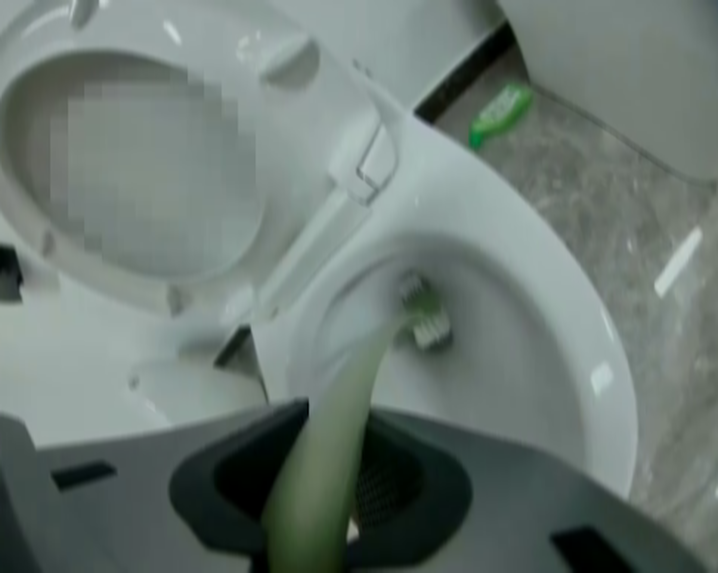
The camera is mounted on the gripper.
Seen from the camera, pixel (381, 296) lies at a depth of 0.35 m.
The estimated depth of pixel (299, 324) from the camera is 0.28 m.
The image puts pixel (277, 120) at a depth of 0.14 m.
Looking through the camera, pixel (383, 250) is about 0.24 m away.
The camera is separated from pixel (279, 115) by 0.14 m.
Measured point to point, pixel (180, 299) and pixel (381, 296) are 0.29 m apart.
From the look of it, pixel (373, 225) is 0.23 m from the camera.
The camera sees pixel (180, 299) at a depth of 0.23 m.
